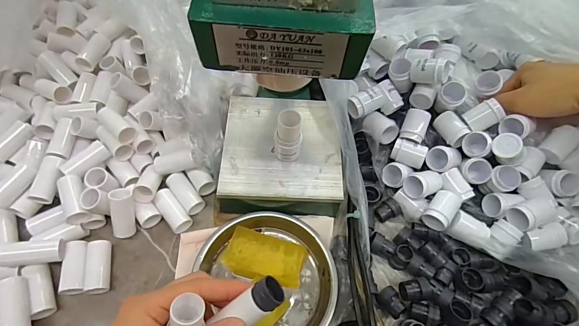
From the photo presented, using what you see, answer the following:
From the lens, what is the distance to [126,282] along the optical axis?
1.048 feet

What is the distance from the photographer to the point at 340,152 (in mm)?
347

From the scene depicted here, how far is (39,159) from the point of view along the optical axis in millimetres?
341

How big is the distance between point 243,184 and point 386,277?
170mm

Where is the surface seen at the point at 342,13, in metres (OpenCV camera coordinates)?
(0.027, -0.077, 0.172)

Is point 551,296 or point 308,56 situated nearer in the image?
point 308,56

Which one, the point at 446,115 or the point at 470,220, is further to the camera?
the point at 446,115

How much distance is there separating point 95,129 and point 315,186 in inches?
9.77

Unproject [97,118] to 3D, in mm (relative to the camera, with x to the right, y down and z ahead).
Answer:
(-205, -48, 357)

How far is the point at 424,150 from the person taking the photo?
0.36m

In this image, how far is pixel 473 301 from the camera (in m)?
0.31

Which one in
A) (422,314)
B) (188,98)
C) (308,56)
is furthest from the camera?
(188,98)

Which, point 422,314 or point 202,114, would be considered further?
point 202,114

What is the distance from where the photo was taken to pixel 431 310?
0.30 m

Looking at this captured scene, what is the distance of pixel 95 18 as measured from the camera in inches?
16.64

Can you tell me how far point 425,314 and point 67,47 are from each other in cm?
49.4

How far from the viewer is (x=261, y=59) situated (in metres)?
0.18

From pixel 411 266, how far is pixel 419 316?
0.04 metres

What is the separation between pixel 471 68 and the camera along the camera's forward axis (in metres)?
0.39

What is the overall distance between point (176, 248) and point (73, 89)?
8.92 inches

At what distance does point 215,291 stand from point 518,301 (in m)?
0.27

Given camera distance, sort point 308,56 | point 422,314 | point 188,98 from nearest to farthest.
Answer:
point 308,56, point 422,314, point 188,98

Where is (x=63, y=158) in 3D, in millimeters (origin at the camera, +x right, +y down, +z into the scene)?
(-237, -5, 351)
